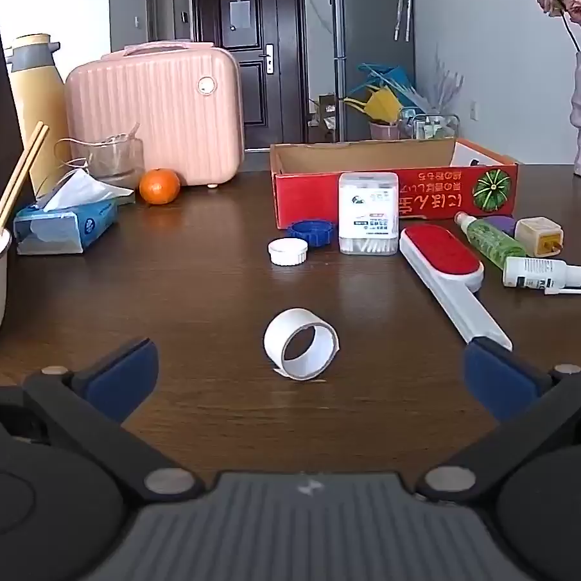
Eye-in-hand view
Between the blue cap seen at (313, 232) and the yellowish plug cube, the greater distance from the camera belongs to the blue cap.
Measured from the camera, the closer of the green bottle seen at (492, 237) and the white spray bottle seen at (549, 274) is the white spray bottle.
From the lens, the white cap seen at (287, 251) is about 0.506 m away.
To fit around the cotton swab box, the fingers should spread 0.065 m.
